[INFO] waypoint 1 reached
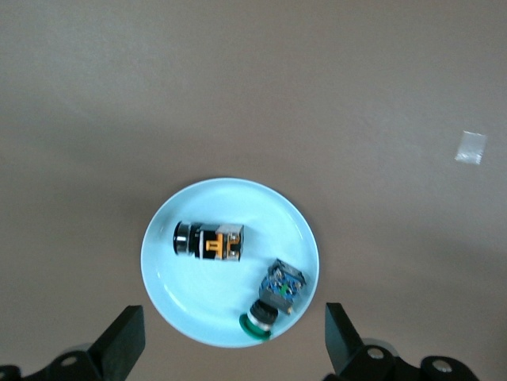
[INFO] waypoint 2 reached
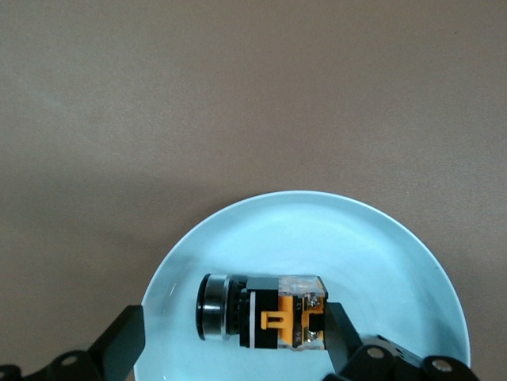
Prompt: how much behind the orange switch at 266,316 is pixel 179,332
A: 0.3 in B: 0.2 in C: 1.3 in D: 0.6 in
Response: C: 1.3 in

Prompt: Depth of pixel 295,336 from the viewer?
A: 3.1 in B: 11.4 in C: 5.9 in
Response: C: 5.9 in

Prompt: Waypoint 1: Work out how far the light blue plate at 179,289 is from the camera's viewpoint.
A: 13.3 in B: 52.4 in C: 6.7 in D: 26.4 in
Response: A: 13.3 in

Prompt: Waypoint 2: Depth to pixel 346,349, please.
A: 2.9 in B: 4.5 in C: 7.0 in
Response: B: 4.5 in

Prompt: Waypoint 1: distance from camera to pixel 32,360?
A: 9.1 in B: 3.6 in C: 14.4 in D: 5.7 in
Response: C: 14.4 in

